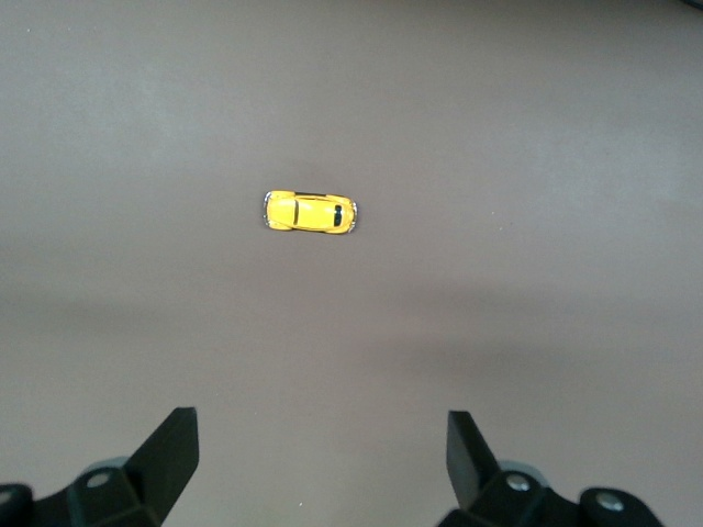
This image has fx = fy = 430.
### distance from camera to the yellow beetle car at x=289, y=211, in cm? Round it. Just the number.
50

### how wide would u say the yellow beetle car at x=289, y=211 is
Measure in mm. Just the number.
44

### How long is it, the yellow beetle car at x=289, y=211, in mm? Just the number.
113

